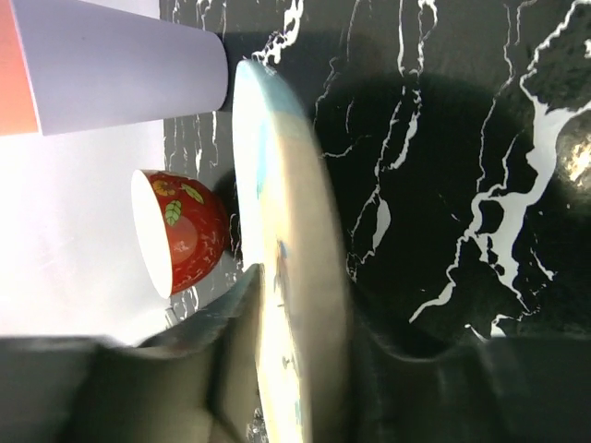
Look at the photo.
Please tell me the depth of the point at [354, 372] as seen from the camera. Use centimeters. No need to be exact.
9 centimetres, roughly.
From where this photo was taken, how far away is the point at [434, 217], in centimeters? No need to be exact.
That's 15 centimetres.
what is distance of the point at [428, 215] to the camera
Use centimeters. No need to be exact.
That's 15 centimetres.
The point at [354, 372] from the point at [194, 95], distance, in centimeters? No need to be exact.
Just about 24 centimetres.
